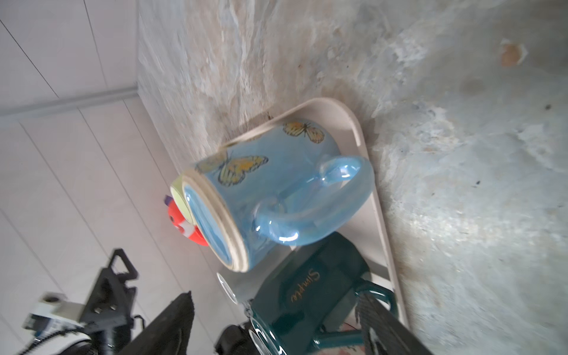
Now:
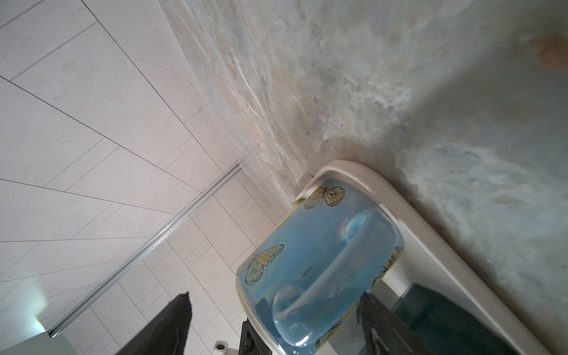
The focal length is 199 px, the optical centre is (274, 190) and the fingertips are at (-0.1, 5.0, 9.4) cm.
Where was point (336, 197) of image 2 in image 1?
[317, 136]
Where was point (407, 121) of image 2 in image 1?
[407, 77]
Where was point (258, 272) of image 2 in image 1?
[237, 176]
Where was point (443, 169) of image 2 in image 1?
[406, 122]
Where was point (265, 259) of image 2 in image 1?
[245, 165]
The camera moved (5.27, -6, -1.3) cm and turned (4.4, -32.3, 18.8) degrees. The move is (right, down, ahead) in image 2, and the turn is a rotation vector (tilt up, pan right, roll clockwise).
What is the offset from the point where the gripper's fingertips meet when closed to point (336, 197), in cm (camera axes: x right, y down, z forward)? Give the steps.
Match in image 1: (317, 136)
Lens distortion: small
With the camera's turn undone = (317, 136) rotated by (-4.4, 32.3, -18.8) degrees = (436, 102)
Shift in x = 436 - 336 = 100 px
Pixels from centre = 436 - 274 = 162 px
Depth = (focal length * move right - pixels from centre * move ahead) / shift = (199 * 5.27 - 162 * (-1.3)) / 100 = (1048.73 - (-210.6)) / 100 = 1259.33 / 100 = 12.6 cm
Right of the camera = (x - centre x) * depth / focal length = (336 - 274) * 12.6 / 199 = 3.9 cm
Down from the camera = (y - centre y) * depth / focal length = (197 - 190) * 12.6 / 199 = 0.4 cm
Offset = (right, down, depth) - fingertips = (3.9, 0.4, 12.6) - (-0.1, 5.0, 9.4) = (4.0, -4.6, 3.2) cm
Between the fingers? no
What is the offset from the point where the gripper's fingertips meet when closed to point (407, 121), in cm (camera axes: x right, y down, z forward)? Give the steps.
Match in image 1: (407, 77)
Lens distortion: small
With the camera's turn undone = (407, 77) rotated by (-4.4, 32.3, -18.8) degrees = (578, -69)
Shift in y = -69 - 121 = -190 px
Pixels from centre = -69 - 190 = -259 px
Depth = (focal length * move down - pixels from centre * move ahead) / shift = (199 * (-6) - (-259) * (-1.3)) / (-190) = (-1194 - 336.7) / (-190) = -1530.7 / (-190) = 8.1 cm
Right of the camera: about 5.4 cm
Down from the camera: about -2.6 cm
Offset = (right, down, depth) - fingertips = (5.4, -2.6, 8.1) - (-0.1, 5.0, 9.4) = (5.5, -7.6, -1.3) cm
Between the fingers? no
